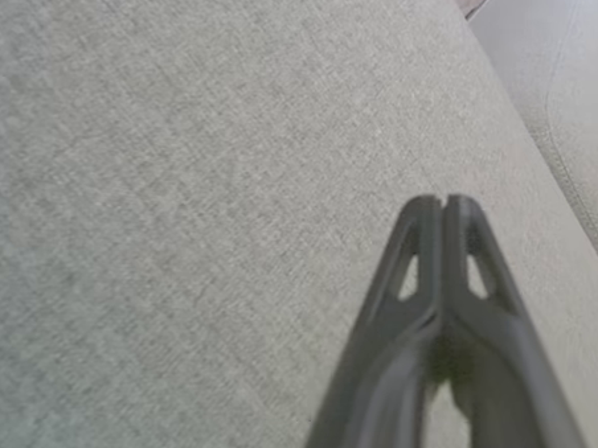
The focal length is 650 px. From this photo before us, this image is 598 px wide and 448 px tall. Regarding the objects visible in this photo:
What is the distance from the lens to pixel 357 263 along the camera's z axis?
0.206 m

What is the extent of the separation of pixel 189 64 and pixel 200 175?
3.3 centimetres

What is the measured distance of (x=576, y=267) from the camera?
364 millimetres

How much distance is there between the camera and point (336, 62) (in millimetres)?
233

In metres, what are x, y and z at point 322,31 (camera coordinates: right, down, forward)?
(0.008, -0.070, 0.234)

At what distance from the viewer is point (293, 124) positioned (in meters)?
0.204

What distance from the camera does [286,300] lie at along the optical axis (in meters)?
0.182

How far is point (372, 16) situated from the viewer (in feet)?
0.880

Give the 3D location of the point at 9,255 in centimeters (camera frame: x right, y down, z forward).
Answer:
(-5.4, 0.6, 13.8)

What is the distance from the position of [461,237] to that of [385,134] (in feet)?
0.522

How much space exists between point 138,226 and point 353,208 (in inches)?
3.02

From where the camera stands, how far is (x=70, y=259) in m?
0.145

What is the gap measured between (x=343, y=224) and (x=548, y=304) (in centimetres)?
14.7

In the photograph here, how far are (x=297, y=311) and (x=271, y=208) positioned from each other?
1.16 inches

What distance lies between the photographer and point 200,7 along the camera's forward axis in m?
0.192

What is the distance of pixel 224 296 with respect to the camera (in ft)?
0.552

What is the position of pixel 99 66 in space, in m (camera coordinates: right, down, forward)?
(-0.046, -0.038, 0.162)
